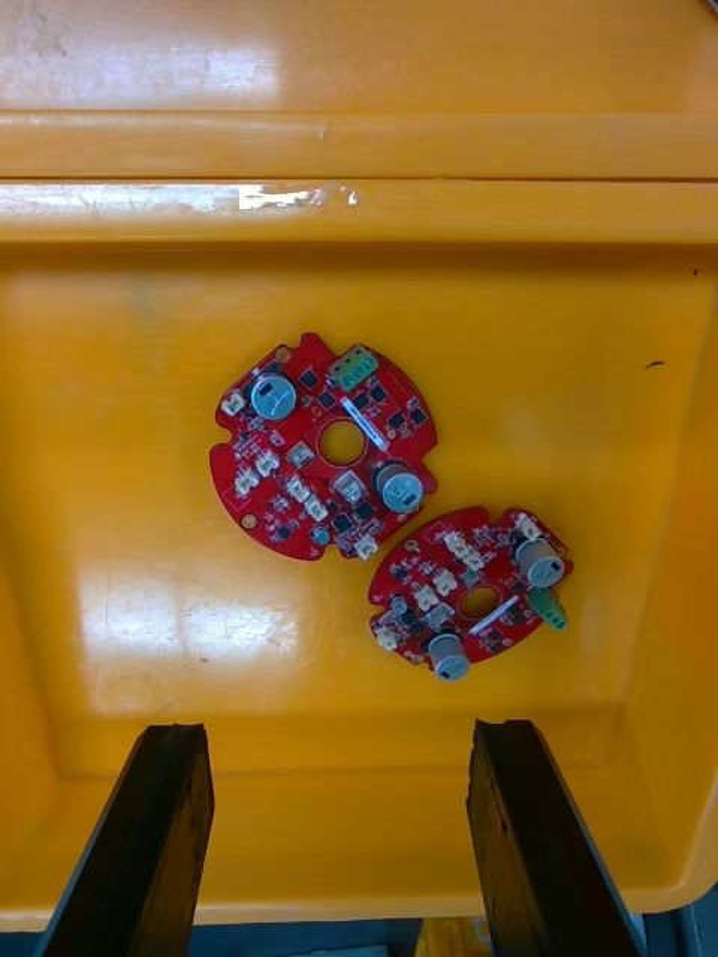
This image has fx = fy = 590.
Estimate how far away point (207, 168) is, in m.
0.151
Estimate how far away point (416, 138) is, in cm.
15.0
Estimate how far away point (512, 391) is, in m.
0.241
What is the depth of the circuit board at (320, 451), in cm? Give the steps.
Physical size ~ 9.1 cm
Edge pixels: (240, 527), (403, 374)
Size in the image = sqrt((403 - 240)**2 + (527 - 374)**2) = 224 px
Distance from the camera = focal length * physical size / size in the image = 590 * 9.1 / 224 = 24.0 cm
